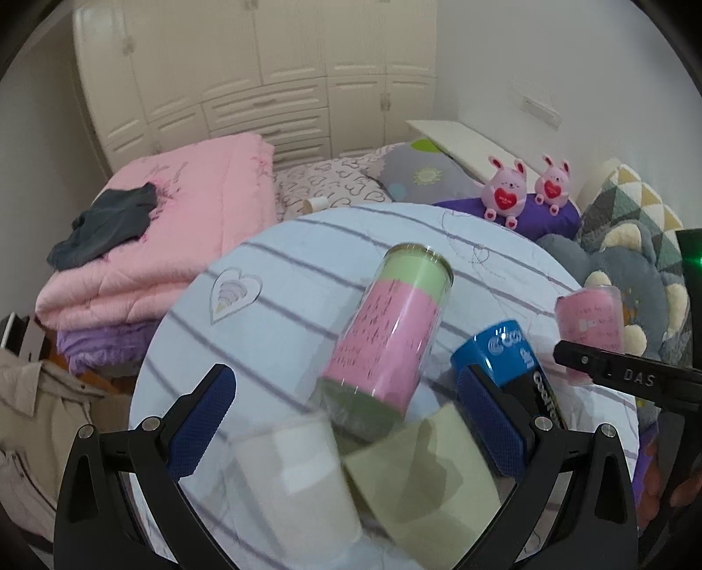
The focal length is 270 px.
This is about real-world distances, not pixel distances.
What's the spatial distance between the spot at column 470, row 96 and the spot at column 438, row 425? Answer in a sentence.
I get 180.4 cm.
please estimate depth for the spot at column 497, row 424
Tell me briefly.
Approximately 7.2 cm.
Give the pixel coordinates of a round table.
column 272, row 315
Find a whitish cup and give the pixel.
column 299, row 478
